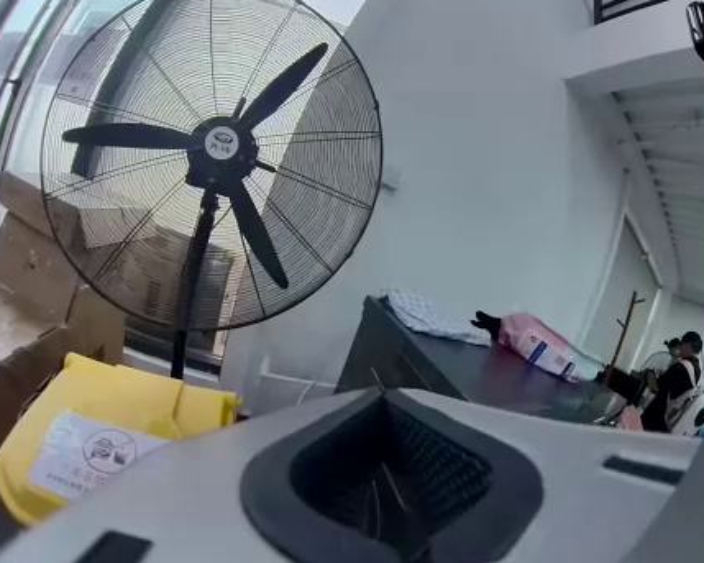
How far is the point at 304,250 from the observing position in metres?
0.604

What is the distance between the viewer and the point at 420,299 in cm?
62.3

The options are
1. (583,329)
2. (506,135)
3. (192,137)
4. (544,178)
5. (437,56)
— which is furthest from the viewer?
(583,329)

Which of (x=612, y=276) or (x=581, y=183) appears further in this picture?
(x=612, y=276)

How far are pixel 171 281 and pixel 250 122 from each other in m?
0.383

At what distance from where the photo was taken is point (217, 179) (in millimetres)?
478

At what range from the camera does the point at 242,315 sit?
570 millimetres

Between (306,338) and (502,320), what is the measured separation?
2.225 feet

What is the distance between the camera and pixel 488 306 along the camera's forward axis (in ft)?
3.684

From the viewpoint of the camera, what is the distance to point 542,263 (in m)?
1.174

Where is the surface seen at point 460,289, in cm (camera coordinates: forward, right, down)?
(105.2, 49.0, 4.0)

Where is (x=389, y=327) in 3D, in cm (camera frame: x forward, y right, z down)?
(50.4, 7.7, 9.6)

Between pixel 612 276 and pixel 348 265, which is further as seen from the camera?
pixel 612 276

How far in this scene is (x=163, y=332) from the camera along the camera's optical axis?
114.4 cm

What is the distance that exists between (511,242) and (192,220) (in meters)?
1.279

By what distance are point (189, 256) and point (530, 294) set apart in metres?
1.559

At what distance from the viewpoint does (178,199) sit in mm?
461

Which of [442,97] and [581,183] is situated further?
[581,183]

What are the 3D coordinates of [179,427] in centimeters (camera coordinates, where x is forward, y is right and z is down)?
(38.1, -32.2, 26.7)

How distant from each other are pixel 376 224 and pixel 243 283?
0.514m

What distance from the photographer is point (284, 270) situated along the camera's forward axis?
596 millimetres

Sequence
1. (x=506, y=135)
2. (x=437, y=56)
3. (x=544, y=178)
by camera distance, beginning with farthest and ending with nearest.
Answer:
(x=544, y=178), (x=506, y=135), (x=437, y=56)

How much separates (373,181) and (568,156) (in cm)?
139.1
